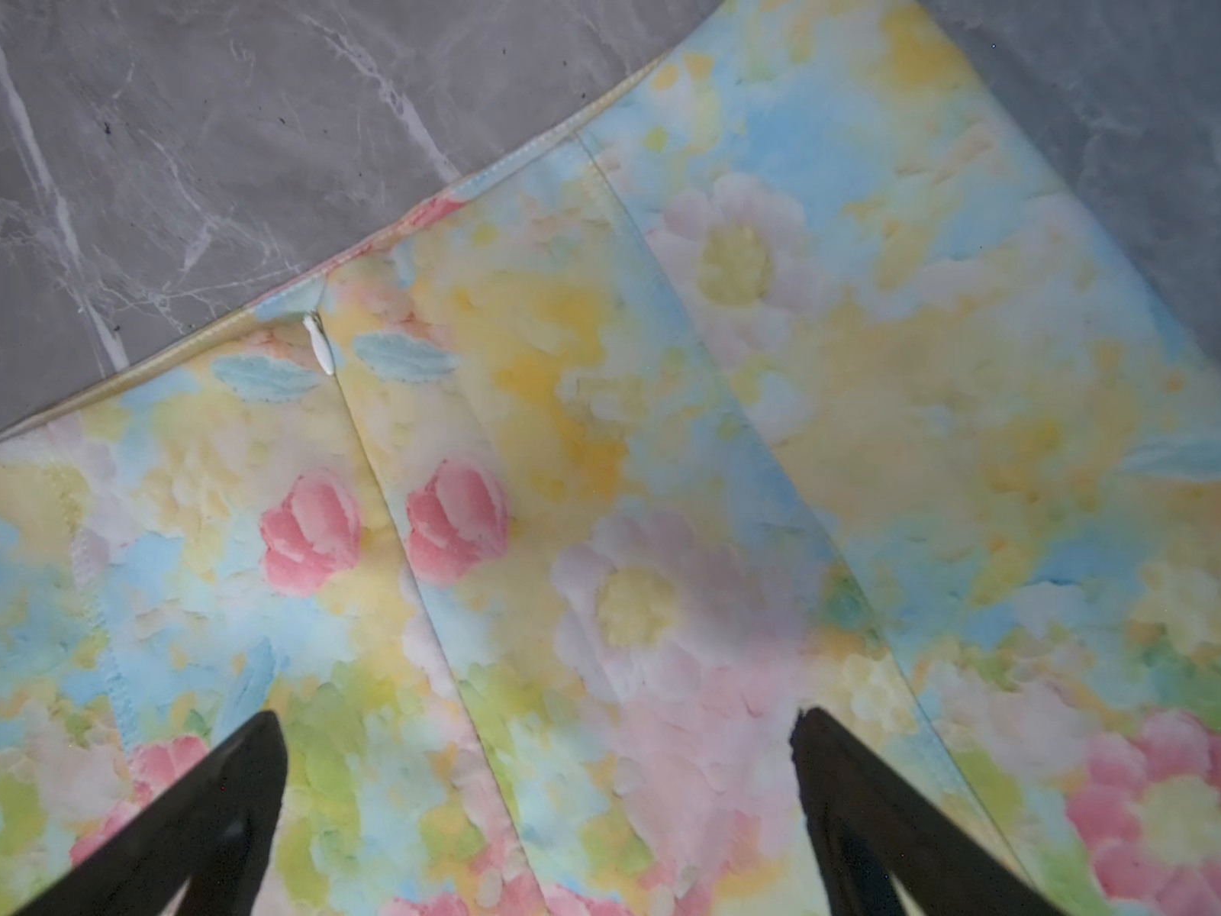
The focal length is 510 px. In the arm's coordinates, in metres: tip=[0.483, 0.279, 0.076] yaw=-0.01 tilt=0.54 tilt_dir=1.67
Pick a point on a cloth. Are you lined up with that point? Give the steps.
Cloth: pixel (767, 424)
Where the gripper would land: (556, 643)
Gap right in the image ≈ 0.063 m
Gap up in the image ≈ 0.062 m
Image right, in the arm's axes = (cos(yaw), sin(yaw)) = (cos(-0.01), sin(-0.01)) = (1.000, -0.010)
Image up, in the arm's axes = (-sin(yaw), cos(yaw)) = (0.010, 1.000)
Move = gap right × image right + gap up × image up = 0.063 × (1.000, -0.010) + 0.062 × (0.010, 1.000) = (0.064, 0.061) m
New position = tip + move = (0.483, 0.279) + (0.064, 0.061) = (0.547, 0.340) m
Distance to move = √(0.064² + 0.061²) = 0.088 m
Lined up (within 0.02 m)? 0.088 ≥ 0.02, so no
